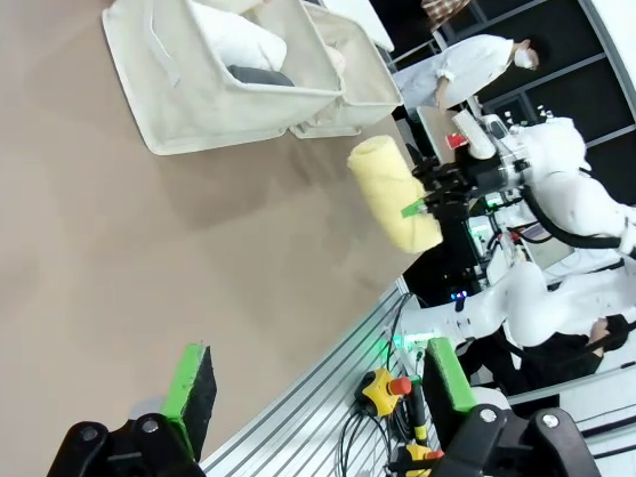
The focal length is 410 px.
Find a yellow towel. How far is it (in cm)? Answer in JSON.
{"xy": [388, 187], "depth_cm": 60.7}
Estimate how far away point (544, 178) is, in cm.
59.6
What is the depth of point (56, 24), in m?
0.363
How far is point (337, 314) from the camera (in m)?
0.622
